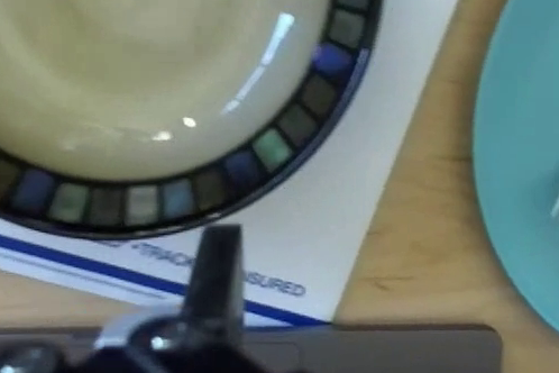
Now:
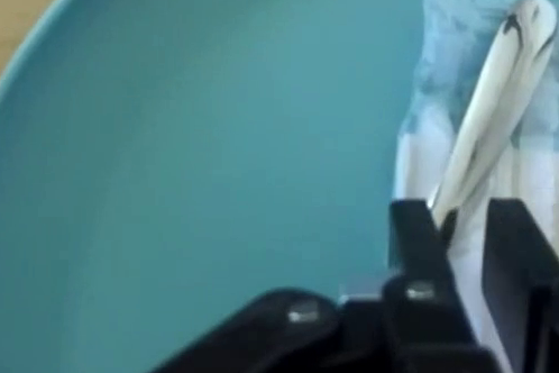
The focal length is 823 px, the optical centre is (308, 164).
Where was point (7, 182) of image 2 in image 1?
out of view
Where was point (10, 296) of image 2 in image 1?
[536, 23]
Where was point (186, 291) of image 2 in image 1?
out of view
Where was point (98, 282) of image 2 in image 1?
out of view
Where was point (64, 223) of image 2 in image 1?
out of view
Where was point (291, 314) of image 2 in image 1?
on the gripper
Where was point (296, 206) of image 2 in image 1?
out of view
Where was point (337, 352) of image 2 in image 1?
on the gripper
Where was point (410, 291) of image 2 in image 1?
on the gripper
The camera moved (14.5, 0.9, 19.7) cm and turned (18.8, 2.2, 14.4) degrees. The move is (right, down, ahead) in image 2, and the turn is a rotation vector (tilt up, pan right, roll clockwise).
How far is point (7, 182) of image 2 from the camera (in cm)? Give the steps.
Match in image 1: out of view, so can't triangulate
Estimated depth ≈ 17.2 cm
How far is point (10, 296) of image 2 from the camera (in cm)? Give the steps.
Match in image 1: (536, 23)
Lens distortion: small
Without the rotation = (536, 23) rotated by (-18.8, -2.2, -14.4) degrees = (492, 245)
Shift in x = 492 - 10 = 482 px
Pixels from centre = 492 - 308 = 184 px
Depth = (focal length * move right - pixels from centre * move ahead) / shift = (823 * 14.5 - 184 * 19.7) / 482 = (11933.5 - 3624.8) / 482 = 8308.7 / 482 = 17.2 cm
